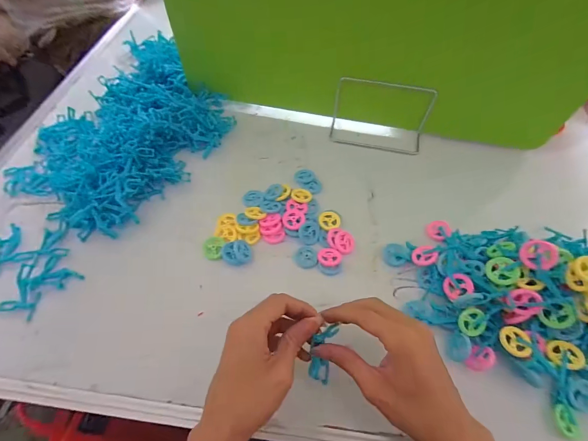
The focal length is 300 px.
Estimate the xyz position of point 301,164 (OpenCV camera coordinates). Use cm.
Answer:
(1.2, -9.0, 47.8)

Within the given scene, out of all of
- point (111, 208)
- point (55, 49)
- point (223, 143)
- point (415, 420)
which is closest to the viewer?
point (415, 420)

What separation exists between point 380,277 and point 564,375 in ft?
0.638

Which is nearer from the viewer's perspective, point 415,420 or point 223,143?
point 415,420

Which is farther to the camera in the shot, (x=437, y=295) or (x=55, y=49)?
(x=55, y=49)

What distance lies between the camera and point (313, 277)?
373mm

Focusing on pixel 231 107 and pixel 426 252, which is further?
pixel 231 107

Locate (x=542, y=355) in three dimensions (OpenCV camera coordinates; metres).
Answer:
(0.254, 0.138, 0.306)

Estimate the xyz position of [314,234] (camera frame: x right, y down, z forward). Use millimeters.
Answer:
(27, 18, 398)

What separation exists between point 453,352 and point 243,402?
238mm

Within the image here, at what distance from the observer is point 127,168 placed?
0.410 meters

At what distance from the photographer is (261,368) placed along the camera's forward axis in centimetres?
22.8

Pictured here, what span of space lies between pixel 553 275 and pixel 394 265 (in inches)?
6.07

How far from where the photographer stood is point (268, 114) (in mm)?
541

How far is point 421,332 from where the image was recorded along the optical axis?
0.814ft

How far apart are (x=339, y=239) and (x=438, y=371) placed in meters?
0.188

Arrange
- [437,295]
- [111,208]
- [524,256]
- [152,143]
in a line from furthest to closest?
[152,143] > [111,208] > [437,295] > [524,256]

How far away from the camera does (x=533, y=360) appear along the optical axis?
0.300m

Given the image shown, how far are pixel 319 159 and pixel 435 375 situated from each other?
1.102 ft

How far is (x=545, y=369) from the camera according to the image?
0.978ft

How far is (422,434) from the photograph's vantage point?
22.5cm

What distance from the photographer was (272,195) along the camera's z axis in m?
0.427

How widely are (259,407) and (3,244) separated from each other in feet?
1.281
